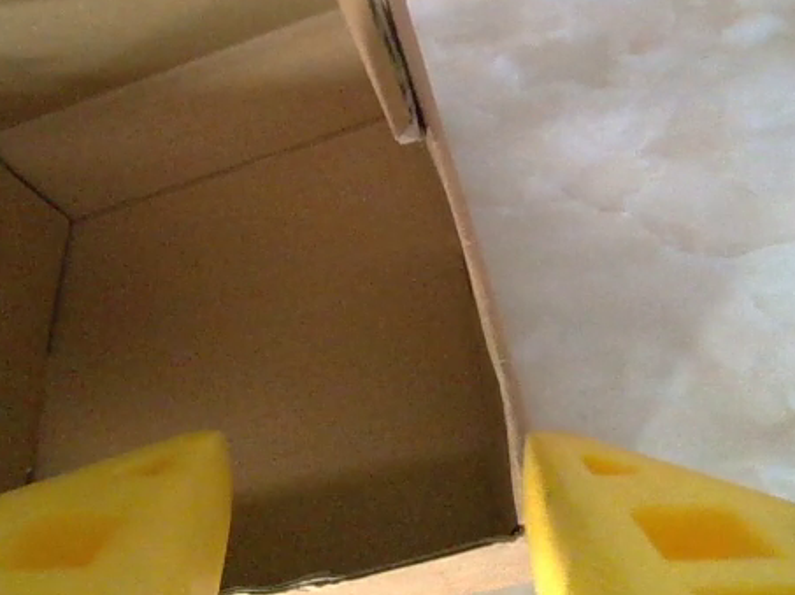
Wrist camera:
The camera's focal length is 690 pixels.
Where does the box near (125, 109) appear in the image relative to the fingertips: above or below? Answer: The box near (125, 109) appears above the fingertips in the image.
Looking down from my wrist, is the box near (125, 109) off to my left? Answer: Yes
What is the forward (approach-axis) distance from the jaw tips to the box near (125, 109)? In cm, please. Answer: Around 13.7 cm forward.
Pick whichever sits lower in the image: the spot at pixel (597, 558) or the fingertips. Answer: In the image, the spot at pixel (597, 558) appears lower than the fingertips.
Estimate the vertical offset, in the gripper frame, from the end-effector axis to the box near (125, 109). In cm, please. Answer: The box near (125, 109) is 0.6 cm up.
